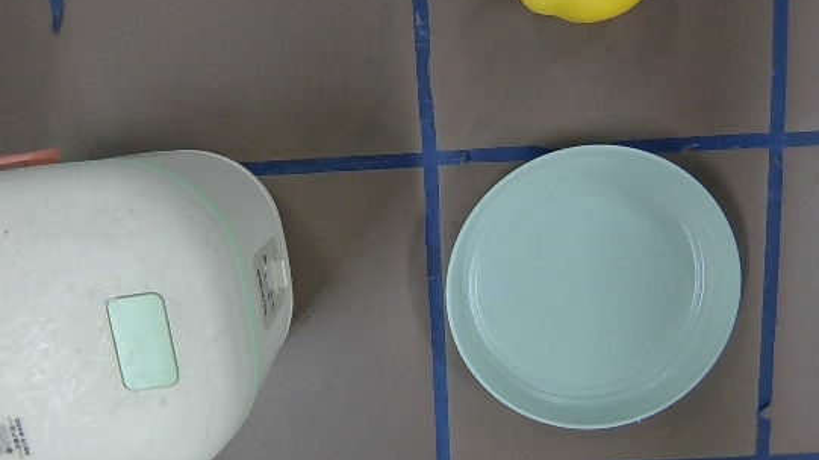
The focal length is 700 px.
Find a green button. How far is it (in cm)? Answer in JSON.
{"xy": [137, 317], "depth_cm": 31.8}
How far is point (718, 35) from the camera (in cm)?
47.1
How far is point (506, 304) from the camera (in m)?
0.50
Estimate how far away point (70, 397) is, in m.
0.32
